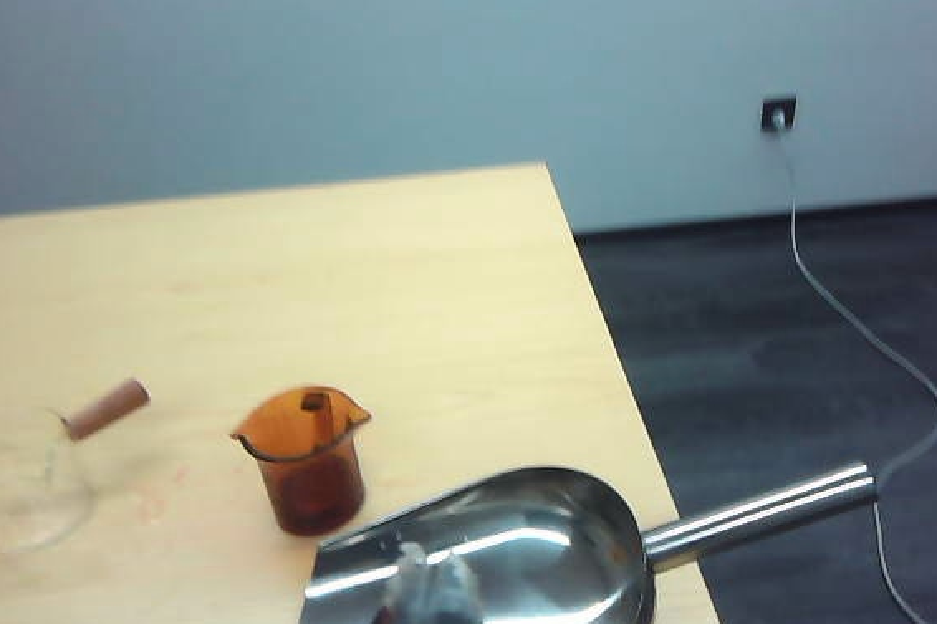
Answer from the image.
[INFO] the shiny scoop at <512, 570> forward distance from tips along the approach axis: 17.0 centimetres.
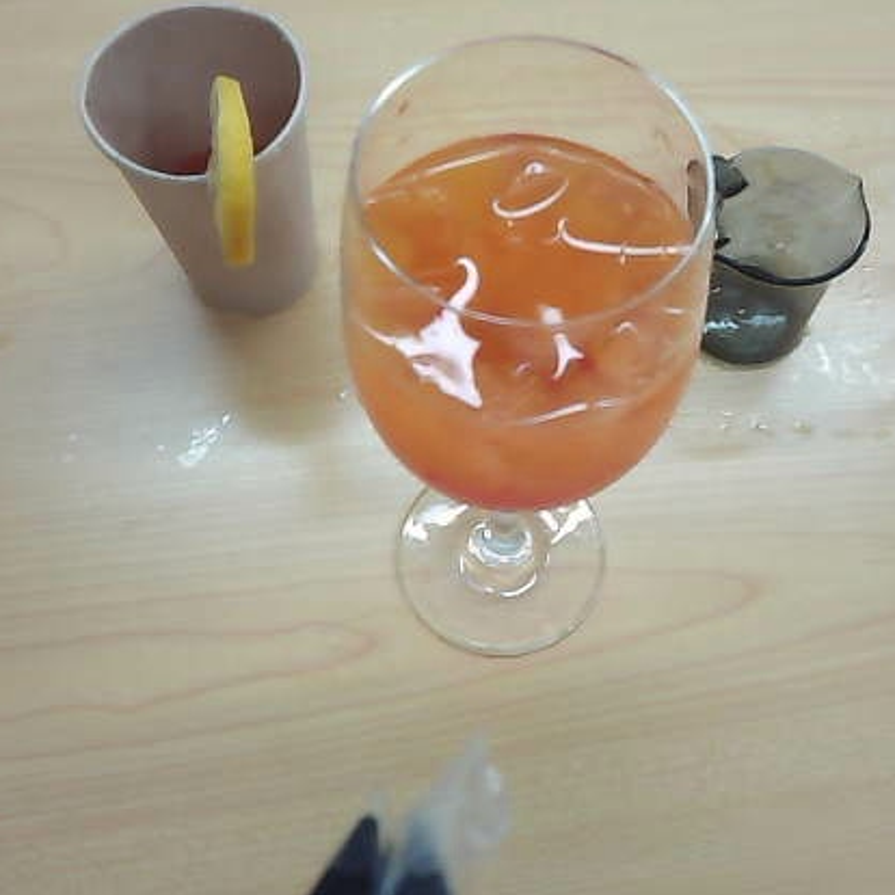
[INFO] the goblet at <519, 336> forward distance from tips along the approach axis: 9.6 centimetres.
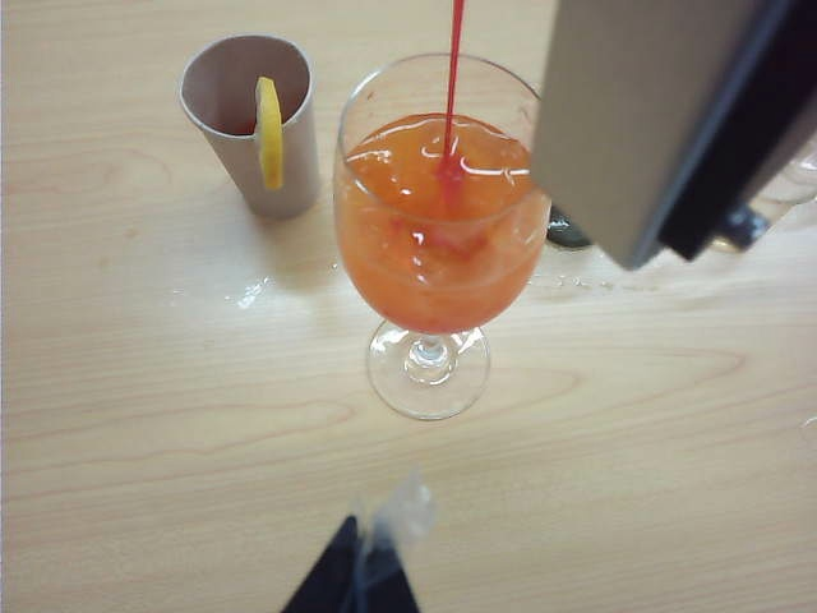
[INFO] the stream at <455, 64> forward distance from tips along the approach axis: 13.7 centimetres.
